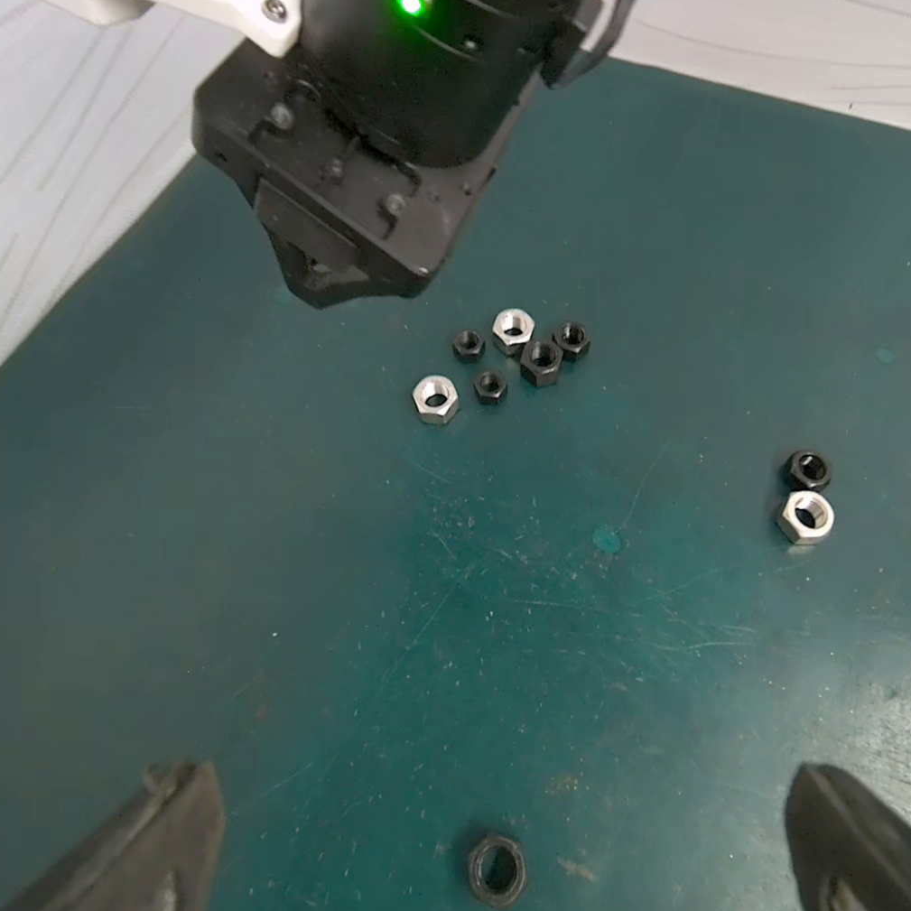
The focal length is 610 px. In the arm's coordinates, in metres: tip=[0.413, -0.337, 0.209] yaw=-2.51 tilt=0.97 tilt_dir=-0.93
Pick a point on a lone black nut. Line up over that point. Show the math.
Lone black nut: pixel (497, 869)
Going straight down, the gripper lands at: (509, 807)
Offset right in the image ~ -0.006 m
Offset up in the image ~ -0.022 m
Image right, in the arm's axes = (cos(yaw), sin(yaw)) = (cos(-2.51), sin(-2.51)) = (-0.807, -0.590)
Image up, in the arm's axes = (-sin(yaw), cos(yaw)) = (0.590, -0.807)
Move = offset right * image right + offset up * image up = -0.006 * (-0.807, -0.590) + (-0.022) * (0.590, -0.807) = (-0.008, 0.021) m
Target = tip + move = (0.413, -0.337) + (-0.008, 0.021) = (0.405, -0.316) m
Distance to move = sqrt((-0.008)**2 + 0.021**2) = 0.022 m
Lined up to begin with (within 0.02 m)? 0.022 >= 0.02, so no
